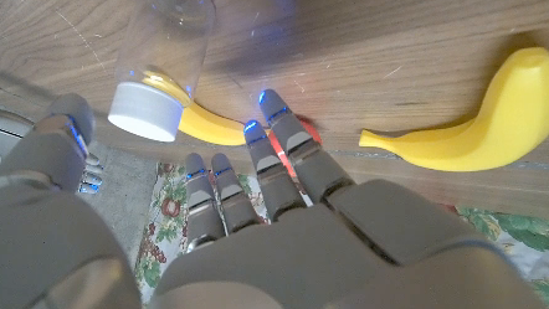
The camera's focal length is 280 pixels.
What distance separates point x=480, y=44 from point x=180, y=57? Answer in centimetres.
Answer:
15.5 centimetres
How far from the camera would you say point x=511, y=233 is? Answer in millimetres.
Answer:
495 millimetres
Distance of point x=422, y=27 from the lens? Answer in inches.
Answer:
6.1 inches
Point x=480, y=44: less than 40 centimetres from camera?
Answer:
yes
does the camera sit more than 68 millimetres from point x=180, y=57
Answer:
yes
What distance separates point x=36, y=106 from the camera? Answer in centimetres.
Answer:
52.5 centimetres
